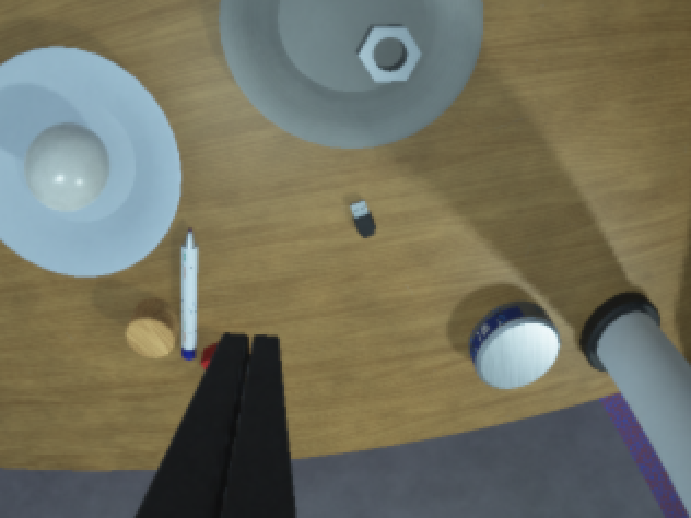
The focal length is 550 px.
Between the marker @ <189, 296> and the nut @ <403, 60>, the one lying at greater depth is the marker.
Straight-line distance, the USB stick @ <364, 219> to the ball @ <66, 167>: 0.229 m.
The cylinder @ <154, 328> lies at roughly 0.447 m from the camera.
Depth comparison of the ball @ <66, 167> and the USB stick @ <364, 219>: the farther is the USB stick.
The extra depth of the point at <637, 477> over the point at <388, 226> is 0.305 m.
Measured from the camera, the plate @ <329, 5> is 0.360 m away.
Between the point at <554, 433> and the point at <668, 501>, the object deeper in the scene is the point at <668, 501>.
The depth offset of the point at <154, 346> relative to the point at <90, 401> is -0.073 m.
